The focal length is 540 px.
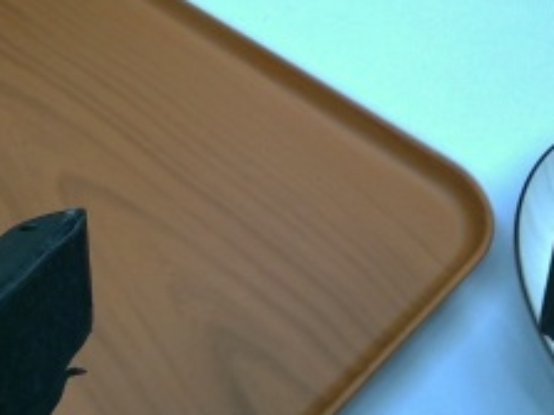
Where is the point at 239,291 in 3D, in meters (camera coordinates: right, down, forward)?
(-0.014, 0.030, 0.196)

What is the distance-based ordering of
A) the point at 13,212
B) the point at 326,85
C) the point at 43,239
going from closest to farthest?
the point at 43,239
the point at 13,212
the point at 326,85

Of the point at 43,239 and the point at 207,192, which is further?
the point at 207,192

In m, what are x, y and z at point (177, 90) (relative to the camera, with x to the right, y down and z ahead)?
(-0.050, -0.059, 0.269)

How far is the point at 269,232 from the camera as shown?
0.700ft

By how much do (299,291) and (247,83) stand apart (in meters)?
0.122

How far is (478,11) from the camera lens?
0.323m

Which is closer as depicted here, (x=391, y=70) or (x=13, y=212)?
(x=13, y=212)

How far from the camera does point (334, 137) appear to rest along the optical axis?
0.247 meters

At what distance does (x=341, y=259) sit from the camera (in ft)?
0.674

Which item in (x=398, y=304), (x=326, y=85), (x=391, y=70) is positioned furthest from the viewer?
(x=391, y=70)

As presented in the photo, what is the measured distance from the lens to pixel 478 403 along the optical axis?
173 millimetres

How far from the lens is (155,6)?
31.7cm

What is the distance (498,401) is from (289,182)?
11.2 centimetres

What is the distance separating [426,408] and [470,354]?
2.6 centimetres

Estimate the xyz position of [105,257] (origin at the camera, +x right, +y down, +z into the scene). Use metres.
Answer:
(-0.066, 0.019, 0.206)

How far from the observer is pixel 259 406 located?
0.170 metres

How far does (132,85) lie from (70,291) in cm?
20.7

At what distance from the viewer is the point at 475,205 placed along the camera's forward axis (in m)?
0.214

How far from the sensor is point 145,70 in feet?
0.916

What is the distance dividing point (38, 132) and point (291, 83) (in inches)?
4.86

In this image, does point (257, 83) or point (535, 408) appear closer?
point (535, 408)

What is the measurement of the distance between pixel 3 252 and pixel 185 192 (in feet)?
0.494
